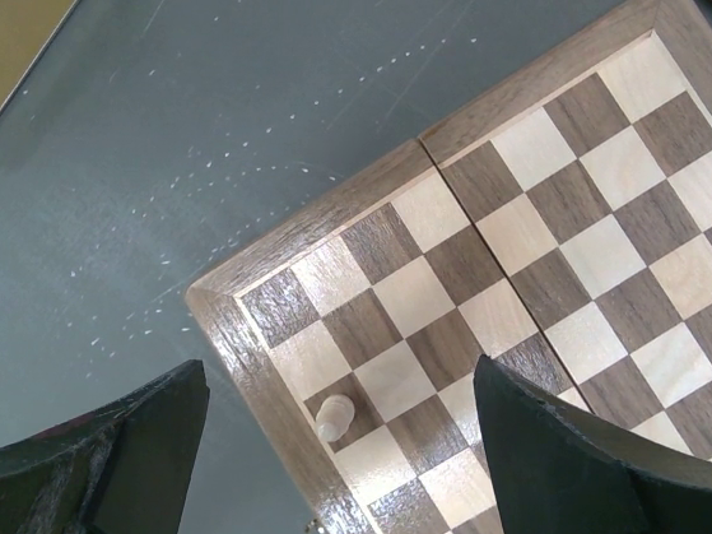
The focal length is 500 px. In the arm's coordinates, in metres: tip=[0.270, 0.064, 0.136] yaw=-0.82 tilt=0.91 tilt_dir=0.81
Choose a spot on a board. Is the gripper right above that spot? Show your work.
Board: pixel (558, 237)
Spot straight below the gripper: (359, 352)
Error right in the image: about 0.096 m
Error up in the image: about 0.056 m
Image right, in the arm's axes = (cos(yaw), sin(yaw)) = (cos(-0.82), sin(-0.82)) = (0.682, -0.731)
Image up, in the arm's axes = (-sin(yaw), cos(yaw)) = (0.731, 0.682)
Move = error right * image right + error up * image up = 0.096 * (0.682, -0.731) + 0.056 * (0.731, 0.682) = (0.106, -0.032) m
Goal = tip + move = (0.270, 0.064) + (0.106, -0.032) = (0.376, 0.032) m
Distance to move = sqrt(0.106^2 + (-0.032)^2) = 0.111 m
Lined up (within 0.02 m)? 0.111 >= 0.02, so no
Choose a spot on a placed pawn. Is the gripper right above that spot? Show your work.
Placed pawn: pixel (334, 416)
Spot straight below the gripper: (359, 352)
Error right in the image: about -0.009 m
Error up in the image: about -0.026 m
Image right, in the arm's axes = (cos(yaw), sin(yaw)) = (cos(-0.82), sin(-0.82)) = (0.682, -0.731)
Image up, in the arm's axes = (-sin(yaw), cos(yaw)) = (0.731, 0.682)
Move = error right * image right + error up * image up = -0.009 * (0.682, -0.731) + (-0.026) * (0.731, 0.682) = (-0.025, -0.011) m
Goal = tip + move = (0.270, 0.064) + (-0.025, -0.011) = (0.245, 0.053) m
Distance to move = sqrt((-0.025)^2 + (-0.011)^2) = 0.027 m
Lined up (within 0.02 m)? 0.027 >= 0.02, so no
